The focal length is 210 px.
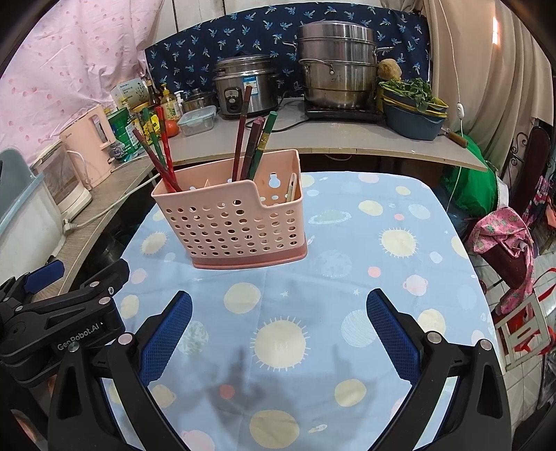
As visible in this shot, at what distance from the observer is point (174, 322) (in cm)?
7.8

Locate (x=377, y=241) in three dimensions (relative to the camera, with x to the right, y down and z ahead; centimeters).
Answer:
(15.4, 1.4, 31.4)

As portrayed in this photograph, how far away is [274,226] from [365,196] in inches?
9.01

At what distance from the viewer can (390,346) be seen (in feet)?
0.24

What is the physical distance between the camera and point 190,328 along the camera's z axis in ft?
0.83

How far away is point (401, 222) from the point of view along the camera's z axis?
1.104 feet

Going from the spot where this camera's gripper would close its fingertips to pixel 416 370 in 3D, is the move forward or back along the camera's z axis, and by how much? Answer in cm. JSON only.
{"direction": "back", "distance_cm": 7.8}

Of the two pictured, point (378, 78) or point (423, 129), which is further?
point (378, 78)

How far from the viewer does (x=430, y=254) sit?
11.11 inches

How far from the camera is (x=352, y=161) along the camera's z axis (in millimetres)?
594

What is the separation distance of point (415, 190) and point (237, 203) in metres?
0.39

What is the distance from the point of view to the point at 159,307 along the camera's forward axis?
0.915 ft

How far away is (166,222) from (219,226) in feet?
0.78

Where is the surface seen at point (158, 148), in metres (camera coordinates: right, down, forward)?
(-0.163, -0.115, 0.242)

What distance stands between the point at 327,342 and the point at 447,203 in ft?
2.72

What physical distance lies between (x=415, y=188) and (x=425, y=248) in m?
0.18

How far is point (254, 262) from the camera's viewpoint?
31.1cm

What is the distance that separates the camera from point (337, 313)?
0.25 meters

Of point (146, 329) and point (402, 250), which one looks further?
point (402, 250)

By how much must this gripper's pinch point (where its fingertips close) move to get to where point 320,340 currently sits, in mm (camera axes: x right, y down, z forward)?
(47, 89, 97)

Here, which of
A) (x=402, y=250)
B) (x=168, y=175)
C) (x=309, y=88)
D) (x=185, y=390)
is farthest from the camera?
(x=309, y=88)

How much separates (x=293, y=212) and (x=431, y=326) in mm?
235

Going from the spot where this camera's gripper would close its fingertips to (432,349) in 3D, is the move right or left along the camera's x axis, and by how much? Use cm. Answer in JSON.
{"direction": "right", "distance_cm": 5.2}

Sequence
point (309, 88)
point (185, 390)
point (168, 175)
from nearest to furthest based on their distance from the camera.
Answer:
point (185, 390) < point (168, 175) < point (309, 88)

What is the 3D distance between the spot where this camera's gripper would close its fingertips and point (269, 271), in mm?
176

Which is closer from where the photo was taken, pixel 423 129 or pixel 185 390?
pixel 185 390

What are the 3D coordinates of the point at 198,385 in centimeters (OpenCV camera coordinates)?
(-9.7, 18.3, 19.8)
